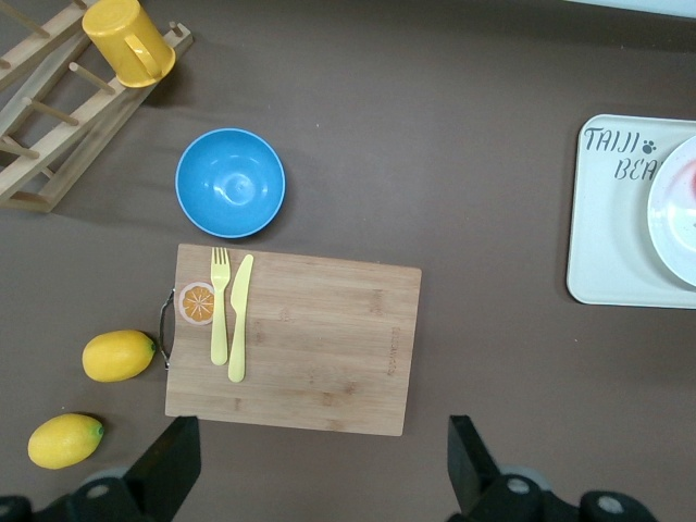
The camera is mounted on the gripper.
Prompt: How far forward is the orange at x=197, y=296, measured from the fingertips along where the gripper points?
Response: about 40.0 cm

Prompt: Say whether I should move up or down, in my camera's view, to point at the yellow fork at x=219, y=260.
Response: up

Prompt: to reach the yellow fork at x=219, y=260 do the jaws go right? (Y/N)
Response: N

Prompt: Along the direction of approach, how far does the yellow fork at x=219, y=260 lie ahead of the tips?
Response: about 40.1 cm

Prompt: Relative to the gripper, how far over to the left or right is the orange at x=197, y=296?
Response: 19.7 cm left

